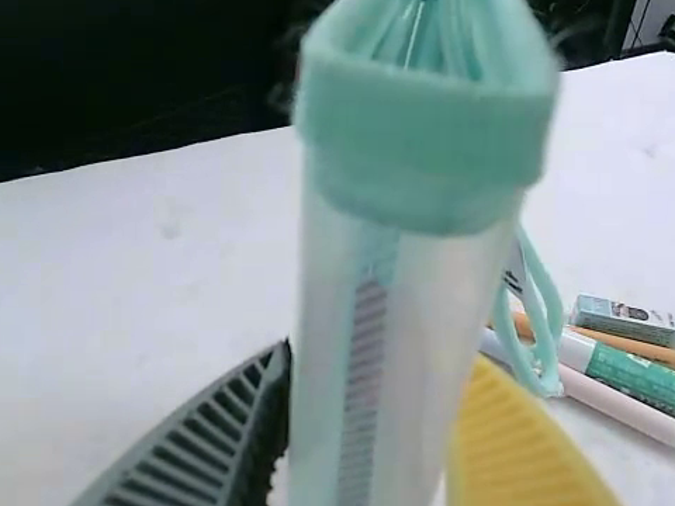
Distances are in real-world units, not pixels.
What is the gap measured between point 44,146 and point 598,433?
1.797ft

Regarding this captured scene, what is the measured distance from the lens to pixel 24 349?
0.313m

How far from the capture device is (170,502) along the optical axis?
3.47 inches

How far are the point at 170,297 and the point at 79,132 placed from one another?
349mm

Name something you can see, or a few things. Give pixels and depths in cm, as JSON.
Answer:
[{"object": "stationery", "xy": [636, 374], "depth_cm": 28.6}]

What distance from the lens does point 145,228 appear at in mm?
393

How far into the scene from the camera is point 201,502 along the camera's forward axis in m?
0.088

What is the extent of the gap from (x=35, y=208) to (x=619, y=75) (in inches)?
19.81

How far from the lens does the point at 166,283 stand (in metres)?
0.354

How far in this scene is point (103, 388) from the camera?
0.969 ft

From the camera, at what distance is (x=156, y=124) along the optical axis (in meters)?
0.657

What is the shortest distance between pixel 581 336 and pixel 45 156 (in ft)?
1.727

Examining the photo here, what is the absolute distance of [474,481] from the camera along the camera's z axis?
0.100 meters

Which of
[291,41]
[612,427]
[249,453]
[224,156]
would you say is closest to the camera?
[249,453]

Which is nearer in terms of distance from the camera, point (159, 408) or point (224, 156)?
point (159, 408)

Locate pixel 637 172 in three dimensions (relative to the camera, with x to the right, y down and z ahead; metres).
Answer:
(0.213, -0.057, 0.453)

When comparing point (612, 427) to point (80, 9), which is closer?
point (612, 427)

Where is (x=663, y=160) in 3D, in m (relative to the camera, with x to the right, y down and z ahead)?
(0.237, -0.067, 0.466)
